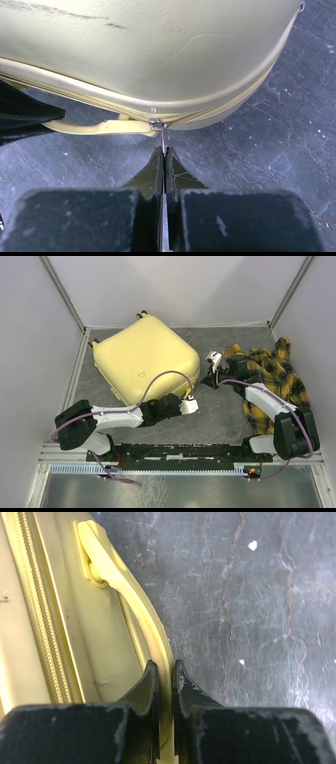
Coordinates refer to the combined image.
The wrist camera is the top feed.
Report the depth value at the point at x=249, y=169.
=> About 0.243m.
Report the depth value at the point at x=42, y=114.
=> About 0.202m.
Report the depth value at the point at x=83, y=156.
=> About 0.284m.
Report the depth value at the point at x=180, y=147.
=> About 0.263m.
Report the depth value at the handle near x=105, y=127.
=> About 0.195m.
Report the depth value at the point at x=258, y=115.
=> About 0.254m.
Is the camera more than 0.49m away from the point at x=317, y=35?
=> No
